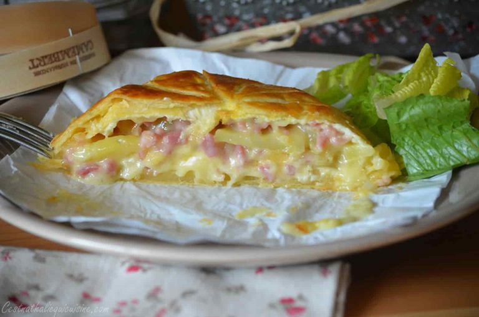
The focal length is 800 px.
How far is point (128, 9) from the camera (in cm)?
51.6
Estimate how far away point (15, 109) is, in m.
0.42
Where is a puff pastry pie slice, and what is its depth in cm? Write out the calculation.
Position in the image: (221, 138)
Opposite edges: (61, 133), (390, 151)
Size in pixels = sqrt((390 - 61)^2 + (151 - 133)^2) = 329 px
Actual size: about 14.9 cm
Depth = focal length * actual size / size in pixels = 800 * 14.9 / 329 = 36.2 cm
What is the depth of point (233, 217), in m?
0.33
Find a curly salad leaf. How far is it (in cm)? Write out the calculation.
Position in the image: (342, 80)
Opposite edges: (313, 95), (372, 66)
Size in pixels = sqrt((372 - 313)^2 + (95 - 66)^2) = 66 px
Actual size: about 3.5 cm
Depth = focal length * actual size / size in pixels = 800 * 3.5 / 66 = 42.4 cm
